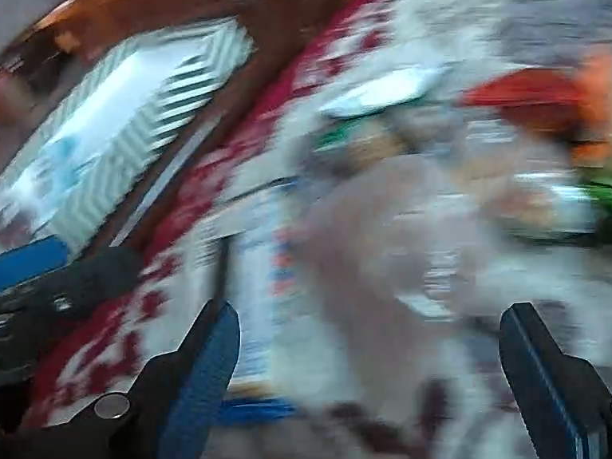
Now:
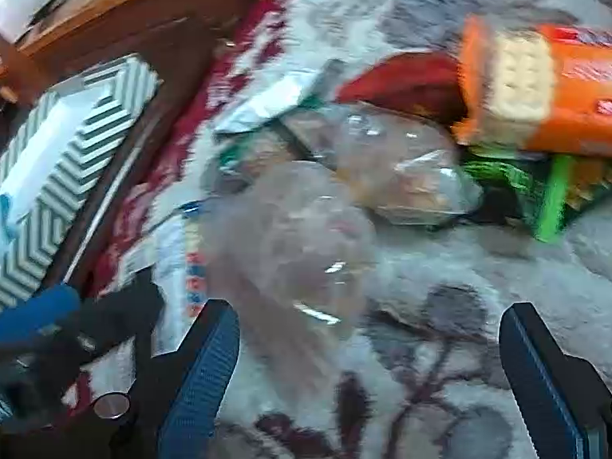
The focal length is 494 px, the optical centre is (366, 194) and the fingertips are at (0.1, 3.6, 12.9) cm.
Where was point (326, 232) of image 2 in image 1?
[442, 230]
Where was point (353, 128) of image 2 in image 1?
[475, 132]
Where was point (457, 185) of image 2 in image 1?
[574, 204]
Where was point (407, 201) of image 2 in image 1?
[521, 213]
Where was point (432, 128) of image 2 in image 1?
[554, 145]
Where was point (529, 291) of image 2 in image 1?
out of view
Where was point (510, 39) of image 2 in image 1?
out of view
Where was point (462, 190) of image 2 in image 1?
[579, 210]
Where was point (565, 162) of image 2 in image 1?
out of view
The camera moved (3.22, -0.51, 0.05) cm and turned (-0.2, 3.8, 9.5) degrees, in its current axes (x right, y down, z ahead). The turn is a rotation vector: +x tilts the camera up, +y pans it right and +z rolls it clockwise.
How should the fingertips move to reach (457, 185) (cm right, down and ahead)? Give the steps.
Same point in image 1: (574, 204)
Lens distortion: too large to triangulate
Depth: about 17.0 cm
Right of the camera = (x - centre x) * depth / focal length = (457 - 366) * 17.0 / 494 = 3.1 cm
Down from the camera = (y - centre y) * depth / focal length = (185 - 194) * 17.0 / 494 = -0.3 cm
From the fingertips = (right, down, depth) - fingertips = (3.1, -0.3, 17.0) - (0.1, 3.6, 12.9) = (3.0, -3.9, 4.1) cm
Would closing now pinch that exact spot? no
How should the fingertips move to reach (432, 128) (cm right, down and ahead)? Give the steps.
Same point in image 1: (554, 145)
Lens distortion: too large to triangulate
Depth: about 18.9 cm
Right of the camera = (x - centre x) * depth / focal length = (432 - 366) * 18.9 / 494 = 2.5 cm
Down from the camera = (y - centre y) * depth / focal length = (128 - 194) * 18.9 / 494 = -2.5 cm
From the fingertips = (right, down, depth) - fingertips = (2.5, -2.5, 18.9) - (0.1, 3.6, 12.9) = (2.4, -6.1, 6.0) cm
Would closing now pinch that exact spot? no
